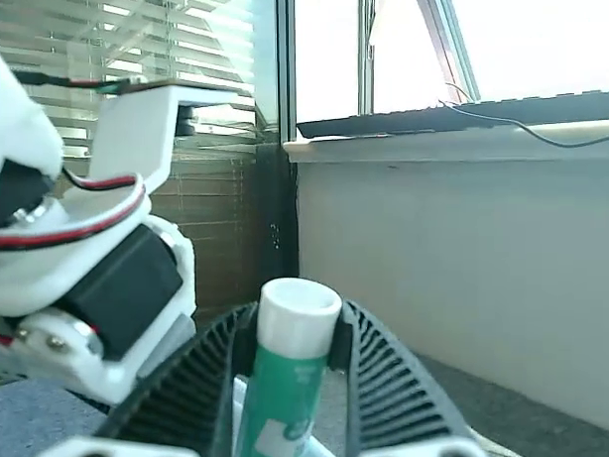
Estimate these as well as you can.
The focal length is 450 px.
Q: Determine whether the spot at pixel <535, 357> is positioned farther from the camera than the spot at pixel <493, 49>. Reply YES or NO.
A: NO
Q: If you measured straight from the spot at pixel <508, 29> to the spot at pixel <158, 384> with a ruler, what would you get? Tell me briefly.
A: Somewhere around 92.4 cm.
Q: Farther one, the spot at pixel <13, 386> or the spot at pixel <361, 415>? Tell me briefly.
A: The spot at pixel <13, 386> is farther.
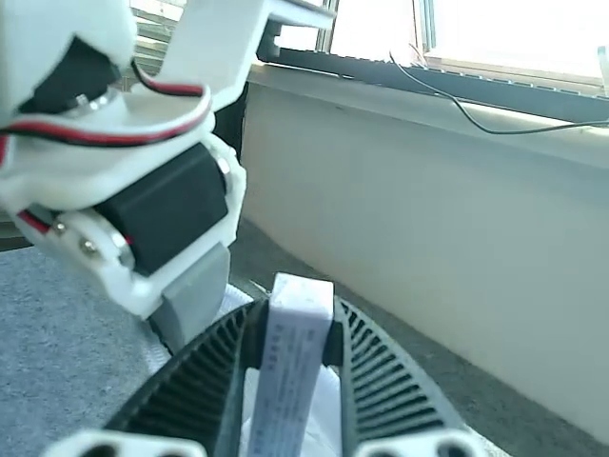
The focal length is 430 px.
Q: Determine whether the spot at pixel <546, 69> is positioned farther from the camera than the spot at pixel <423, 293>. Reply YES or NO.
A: YES
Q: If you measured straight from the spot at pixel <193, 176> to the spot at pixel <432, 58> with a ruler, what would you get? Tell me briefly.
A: Somewhere around 91.4 cm.
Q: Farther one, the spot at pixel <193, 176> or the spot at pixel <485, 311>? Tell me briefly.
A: The spot at pixel <485, 311> is farther.
